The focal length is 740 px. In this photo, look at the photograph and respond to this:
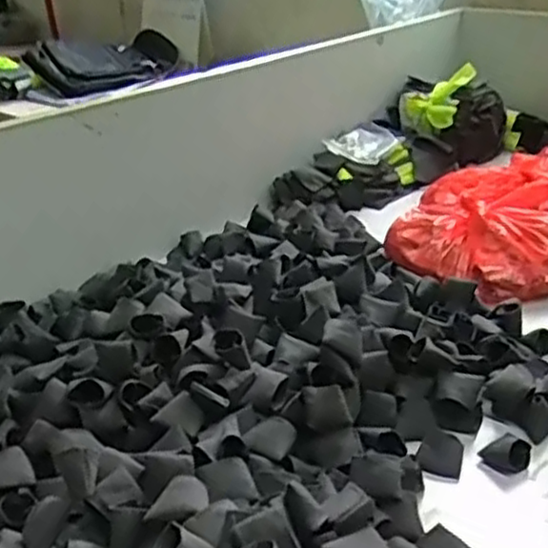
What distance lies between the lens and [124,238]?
3.354 ft

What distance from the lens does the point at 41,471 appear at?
0.64 metres

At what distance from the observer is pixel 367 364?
0.71 m

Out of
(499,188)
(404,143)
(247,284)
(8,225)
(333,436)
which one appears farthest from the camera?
(404,143)

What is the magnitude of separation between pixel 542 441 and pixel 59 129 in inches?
25.64

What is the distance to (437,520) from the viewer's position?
61.0 centimetres

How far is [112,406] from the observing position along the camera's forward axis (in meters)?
0.68

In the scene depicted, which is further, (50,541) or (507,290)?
(507,290)

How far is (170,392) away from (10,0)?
7.854 feet

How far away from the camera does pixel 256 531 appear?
18.81 inches

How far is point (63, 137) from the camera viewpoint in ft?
3.01

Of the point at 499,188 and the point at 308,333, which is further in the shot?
the point at 499,188

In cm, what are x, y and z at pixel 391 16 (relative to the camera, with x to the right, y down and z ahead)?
(24.0, -52.8, 148.3)

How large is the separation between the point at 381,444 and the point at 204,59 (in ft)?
5.35

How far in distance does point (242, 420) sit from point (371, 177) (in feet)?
2.05

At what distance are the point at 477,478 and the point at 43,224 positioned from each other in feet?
1.99

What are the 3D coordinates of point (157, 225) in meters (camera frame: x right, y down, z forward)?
(-0.168, -0.071, 1.077)

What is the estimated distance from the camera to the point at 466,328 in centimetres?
79.9

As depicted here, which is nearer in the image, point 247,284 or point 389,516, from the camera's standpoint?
point 389,516

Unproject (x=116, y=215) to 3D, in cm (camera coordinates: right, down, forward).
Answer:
(-21.0, -7.8, 99.9)

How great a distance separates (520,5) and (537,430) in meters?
0.85

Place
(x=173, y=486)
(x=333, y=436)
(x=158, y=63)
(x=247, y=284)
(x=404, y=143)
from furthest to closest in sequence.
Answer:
(x=158, y=63) → (x=404, y=143) → (x=247, y=284) → (x=333, y=436) → (x=173, y=486)

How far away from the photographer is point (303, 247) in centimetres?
96.9
